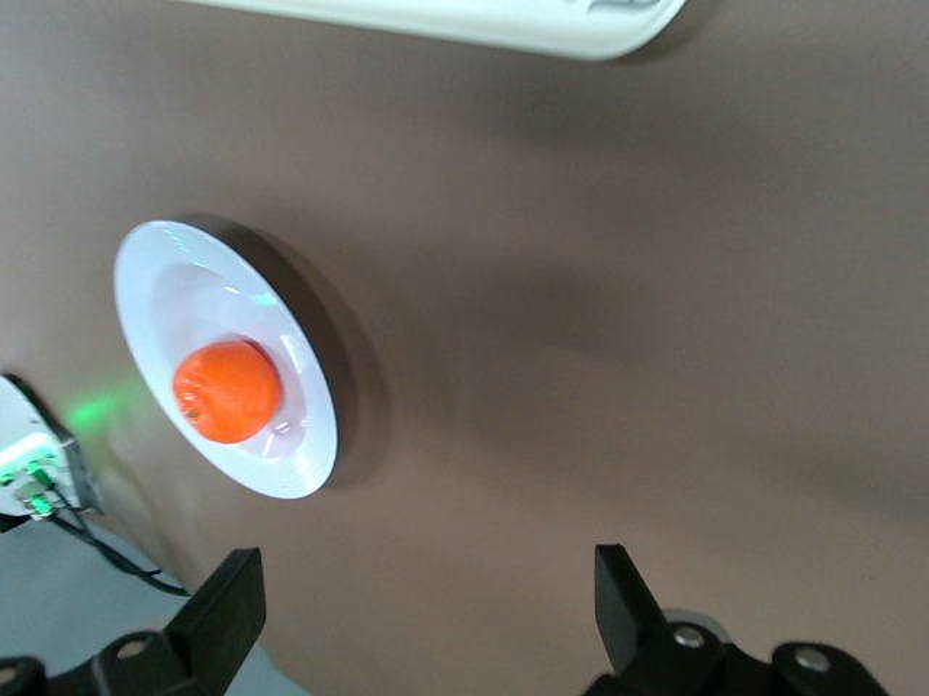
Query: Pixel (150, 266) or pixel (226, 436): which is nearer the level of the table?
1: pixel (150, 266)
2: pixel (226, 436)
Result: 1
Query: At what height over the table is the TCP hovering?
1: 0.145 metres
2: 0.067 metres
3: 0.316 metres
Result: 1
